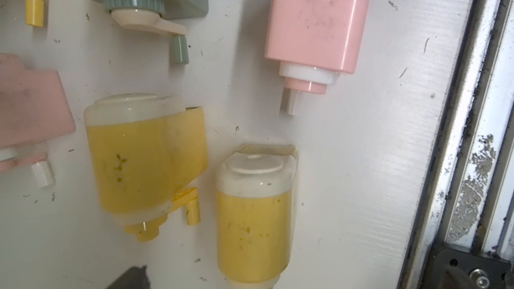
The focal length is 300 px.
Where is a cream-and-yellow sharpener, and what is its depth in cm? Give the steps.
Position in the image: (145, 133)
Edge pixels: (139, 93), (163, 222)
Apparent size = sqrt((163 - 139)^2 + (222 - 93)^2) = 131 px
Real size: about 7.8 cm
Distance = focal length * real size / apparent size = 300 * 7.8 / 131 = 17.9 cm
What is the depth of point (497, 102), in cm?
22.8
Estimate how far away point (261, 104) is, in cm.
24.1
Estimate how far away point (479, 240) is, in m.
0.238
